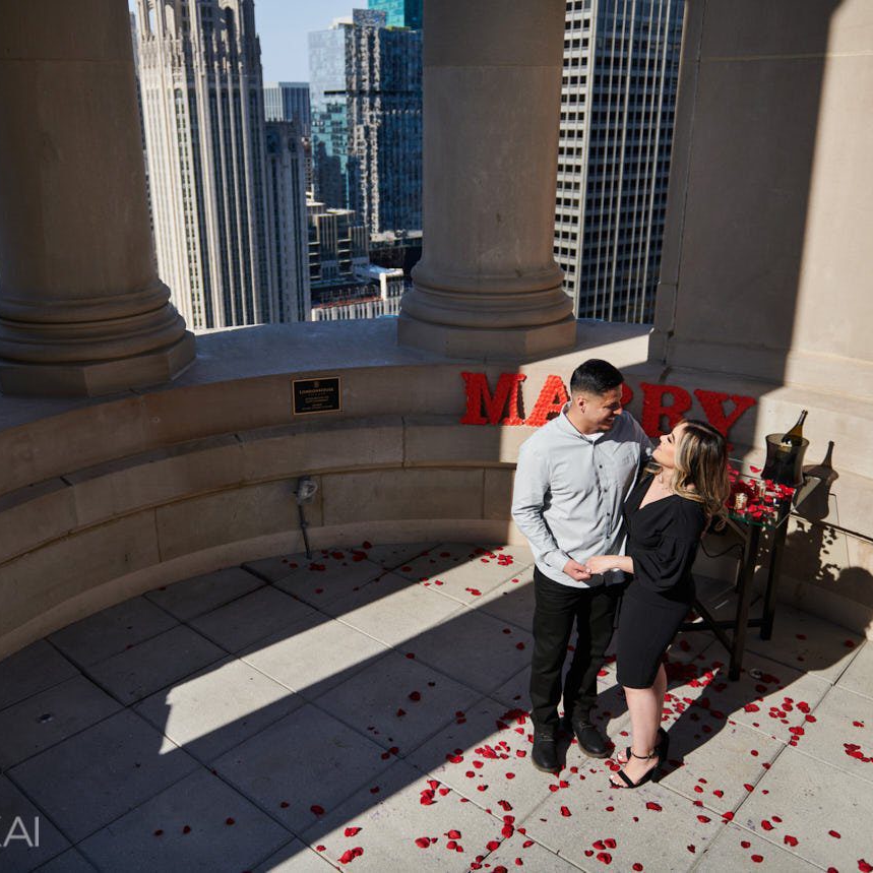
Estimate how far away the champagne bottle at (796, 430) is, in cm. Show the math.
Opposite edges: (807, 410), (783, 443)
Actual span ≈ 36.4 cm
Span in pixels = √((807 - 783)² + (443 - 410)²) = 41 px
Focal length ≈ 910 px
Distance from the camera = focal length × actual span / span in pixels = 910 × 36.4 / 41 = 807.9 cm
